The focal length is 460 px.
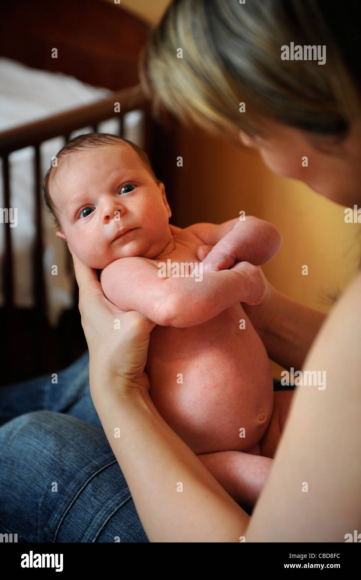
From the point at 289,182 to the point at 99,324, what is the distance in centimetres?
65

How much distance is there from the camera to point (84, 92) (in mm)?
2545

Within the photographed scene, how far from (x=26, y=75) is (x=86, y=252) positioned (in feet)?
7.14

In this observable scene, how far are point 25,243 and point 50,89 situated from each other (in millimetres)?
1106

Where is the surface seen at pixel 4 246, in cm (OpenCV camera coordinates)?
(-54, -13, 142)

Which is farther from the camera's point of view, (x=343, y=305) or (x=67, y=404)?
(x=67, y=404)

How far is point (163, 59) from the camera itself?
389 mm

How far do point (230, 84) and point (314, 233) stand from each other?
681mm

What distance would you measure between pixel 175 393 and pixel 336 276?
0.56m

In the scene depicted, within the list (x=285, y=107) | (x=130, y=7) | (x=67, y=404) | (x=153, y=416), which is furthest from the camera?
(x=130, y=7)

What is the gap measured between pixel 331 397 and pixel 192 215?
0.84 meters

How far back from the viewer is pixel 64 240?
24.0 inches

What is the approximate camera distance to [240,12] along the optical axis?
1.11ft

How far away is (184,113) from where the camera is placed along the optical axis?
1.35ft

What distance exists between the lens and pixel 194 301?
47 cm

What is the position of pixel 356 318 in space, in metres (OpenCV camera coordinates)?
(0.13, 0.02, 0.36)

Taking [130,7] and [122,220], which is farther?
[130,7]

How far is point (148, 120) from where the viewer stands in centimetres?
156

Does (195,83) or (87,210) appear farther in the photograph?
(87,210)

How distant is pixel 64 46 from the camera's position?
8.00 ft

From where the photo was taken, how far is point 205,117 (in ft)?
1.32

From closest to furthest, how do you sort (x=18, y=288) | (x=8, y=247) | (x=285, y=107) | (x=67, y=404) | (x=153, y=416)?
(x=285, y=107) → (x=153, y=416) → (x=67, y=404) → (x=8, y=247) → (x=18, y=288)

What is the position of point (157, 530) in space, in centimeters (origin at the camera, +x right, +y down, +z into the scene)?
(-2, 23, 45)
